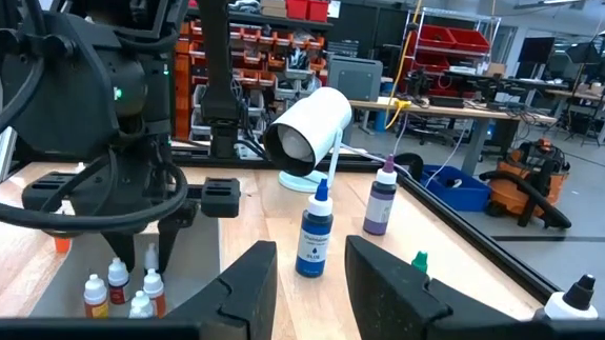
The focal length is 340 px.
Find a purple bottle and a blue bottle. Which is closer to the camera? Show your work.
Purple bottle: pixel (381, 199), depth ≈ 46.0 cm
Blue bottle: pixel (310, 243), depth ≈ 36.9 cm
Comparison: 36.9 < 46.0
Closer: blue bottle
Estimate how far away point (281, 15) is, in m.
1.891
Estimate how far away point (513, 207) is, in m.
2.311
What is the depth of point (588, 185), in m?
3.144
